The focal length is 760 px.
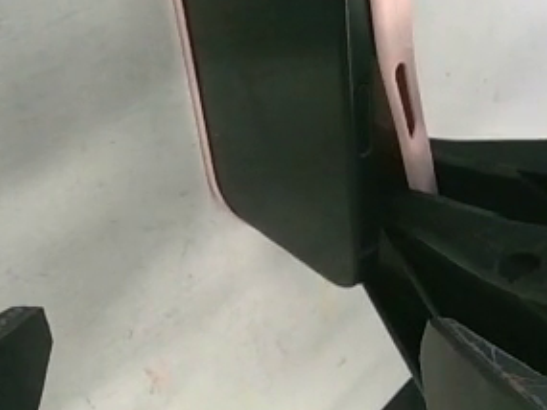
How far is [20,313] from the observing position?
13.9 centimetres

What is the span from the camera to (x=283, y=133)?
0.654ft

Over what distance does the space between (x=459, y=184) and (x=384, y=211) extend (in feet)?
0.069

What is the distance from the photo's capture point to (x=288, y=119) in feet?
0.639

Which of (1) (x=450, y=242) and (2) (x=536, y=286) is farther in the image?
(1) (x=450, y=242)

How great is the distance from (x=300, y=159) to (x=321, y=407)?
6.85 inches

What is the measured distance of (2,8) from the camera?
0.567 feet

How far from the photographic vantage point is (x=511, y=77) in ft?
1.338

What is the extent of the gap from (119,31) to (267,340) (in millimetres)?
138

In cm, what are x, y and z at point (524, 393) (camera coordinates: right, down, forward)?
(3.3, 2.5, 10.0)

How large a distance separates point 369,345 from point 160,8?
209 mm

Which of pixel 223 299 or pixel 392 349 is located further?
pixel 392 349

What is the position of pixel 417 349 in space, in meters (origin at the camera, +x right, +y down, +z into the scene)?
(0.037, 0.038, 0.195)

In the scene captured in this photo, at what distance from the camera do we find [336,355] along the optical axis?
0.337 metres

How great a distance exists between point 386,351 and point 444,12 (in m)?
0.165

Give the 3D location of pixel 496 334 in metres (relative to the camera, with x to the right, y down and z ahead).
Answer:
(0.050, 0.029, 0.169)

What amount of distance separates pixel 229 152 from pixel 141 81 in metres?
0.033

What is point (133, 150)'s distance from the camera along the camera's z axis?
21.4 cm

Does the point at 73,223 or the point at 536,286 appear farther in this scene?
the point at 73,223

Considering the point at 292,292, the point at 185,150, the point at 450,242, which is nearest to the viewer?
the point at 450,242

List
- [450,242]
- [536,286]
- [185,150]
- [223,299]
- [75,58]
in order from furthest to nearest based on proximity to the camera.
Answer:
[223,299] → [185,150] → [75,58] → [450,242] → [536,286]

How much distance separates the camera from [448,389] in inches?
5.14

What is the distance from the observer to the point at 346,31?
0.166m
